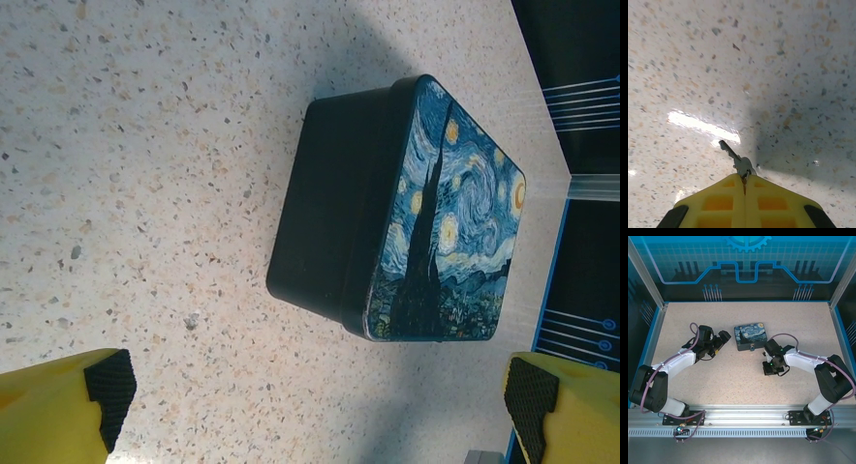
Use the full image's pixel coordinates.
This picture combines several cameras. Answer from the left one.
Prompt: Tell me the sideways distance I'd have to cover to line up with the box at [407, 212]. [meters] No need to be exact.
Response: right by 0.04 m

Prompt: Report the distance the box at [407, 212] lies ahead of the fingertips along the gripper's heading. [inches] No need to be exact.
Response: 4 in

